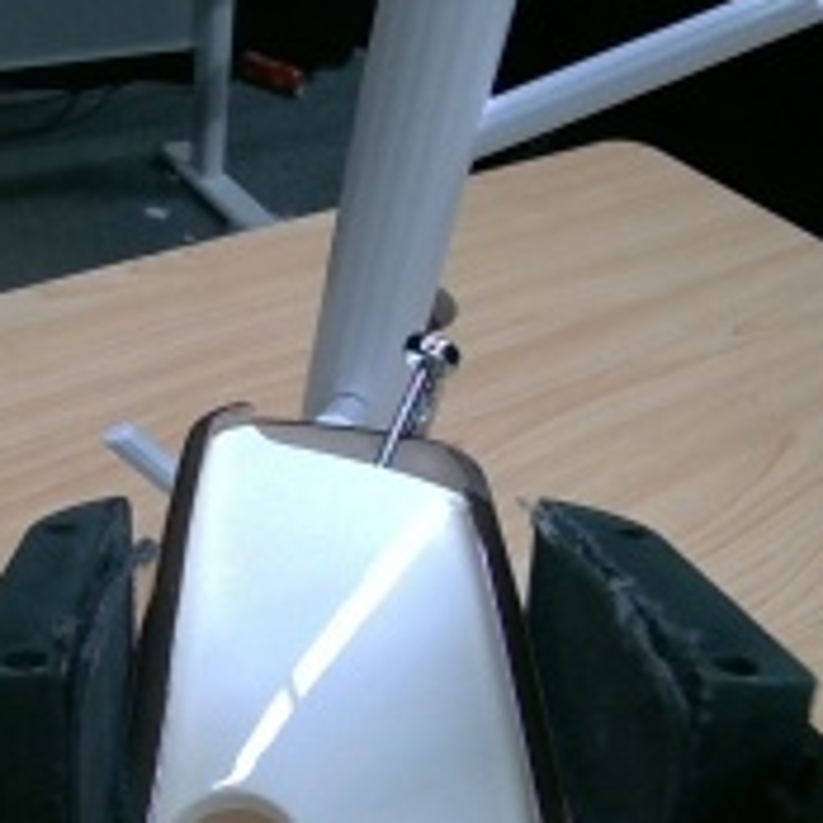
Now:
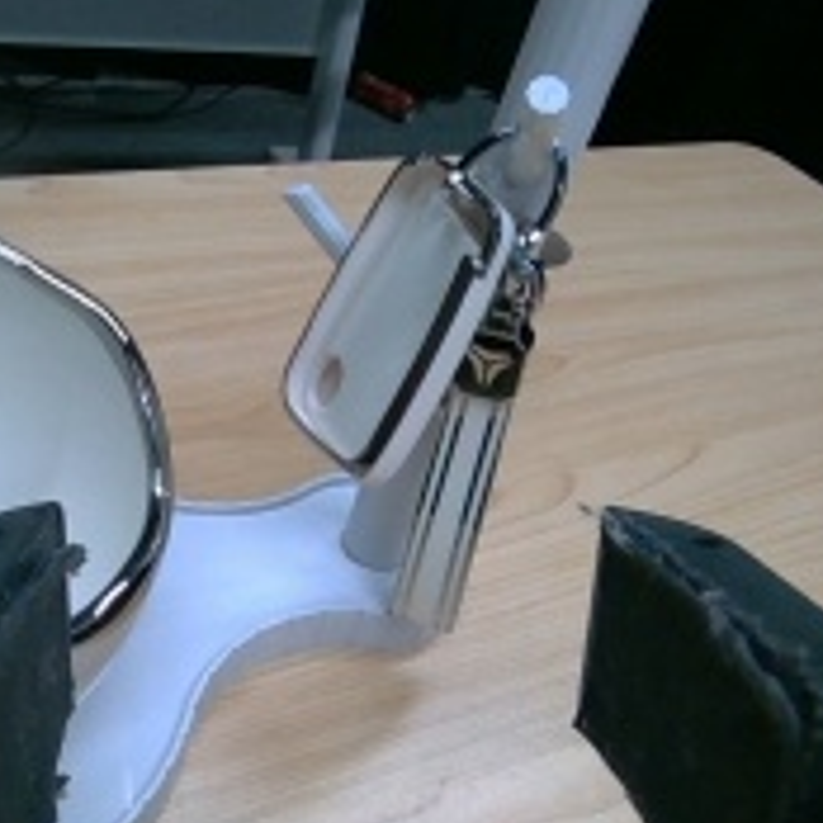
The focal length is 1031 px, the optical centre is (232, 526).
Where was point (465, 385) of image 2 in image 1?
hidden
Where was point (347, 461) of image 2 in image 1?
hidden
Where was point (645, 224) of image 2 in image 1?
[529, 258]
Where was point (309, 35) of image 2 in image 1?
[184, 28]
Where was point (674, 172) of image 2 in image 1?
[553, 189]
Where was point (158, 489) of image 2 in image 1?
hidden
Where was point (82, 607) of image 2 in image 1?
out of view
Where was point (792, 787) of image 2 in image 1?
on the gripper
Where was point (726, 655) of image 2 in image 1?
on the gripper
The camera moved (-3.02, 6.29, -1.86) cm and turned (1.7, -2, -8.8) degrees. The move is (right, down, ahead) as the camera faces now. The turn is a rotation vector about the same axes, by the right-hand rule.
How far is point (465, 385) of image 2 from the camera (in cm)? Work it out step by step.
Match in image 1: hidden, so can't triangulate
Depth by eye ≈ 23.5 cm
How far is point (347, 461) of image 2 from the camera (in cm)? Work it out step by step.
Match in image 1: hidden, so can't triangulate
Depth by eye ≈ 23.3 cm
